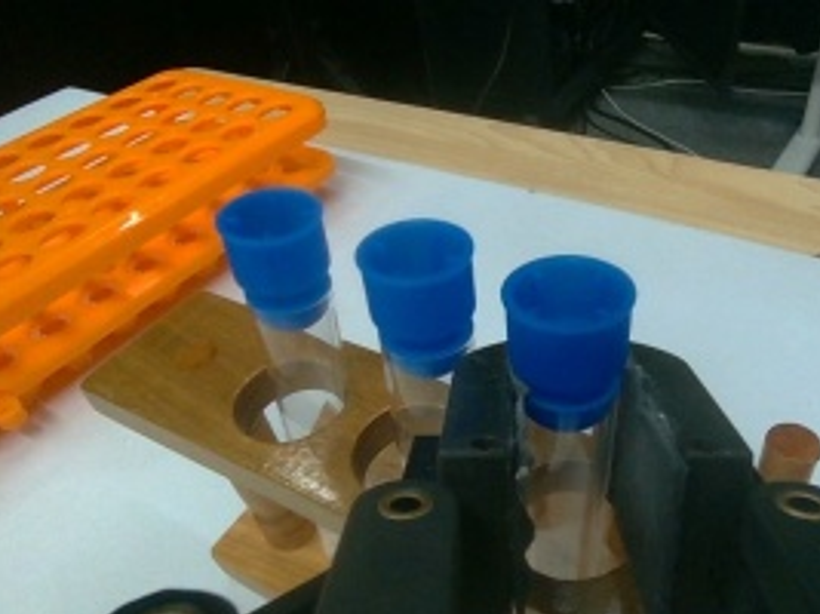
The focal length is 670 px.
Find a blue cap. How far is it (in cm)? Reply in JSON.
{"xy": [569, 293], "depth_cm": 7.5}
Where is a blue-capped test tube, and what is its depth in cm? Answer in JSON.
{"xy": [271, 222], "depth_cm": 10.2}
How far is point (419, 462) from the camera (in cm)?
8.5
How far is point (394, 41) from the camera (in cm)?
139.7
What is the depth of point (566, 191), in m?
0.367
